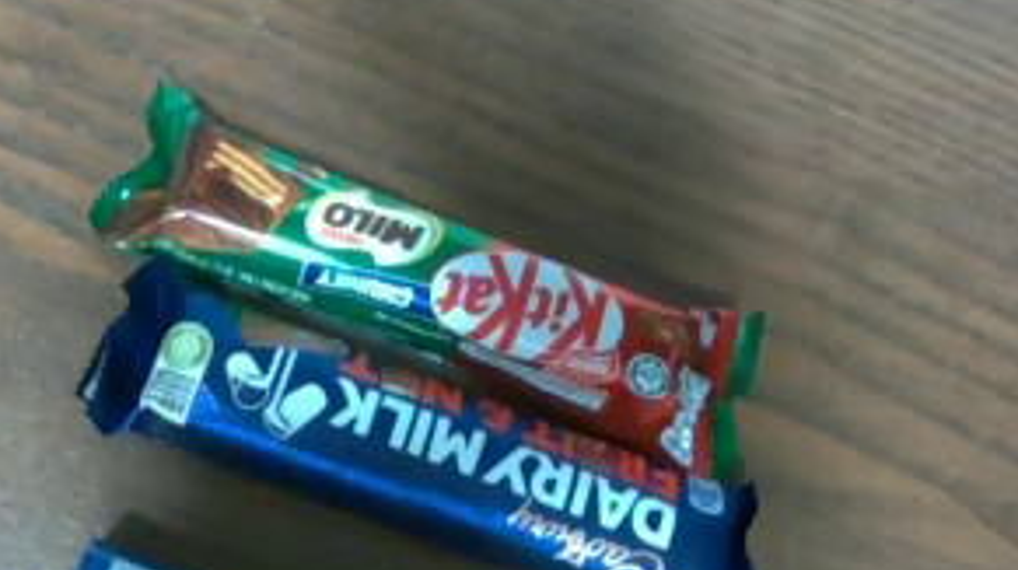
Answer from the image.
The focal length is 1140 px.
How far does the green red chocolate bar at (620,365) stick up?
around 2.1 centimetres

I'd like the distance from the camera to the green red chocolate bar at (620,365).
around 23.1 centimetres

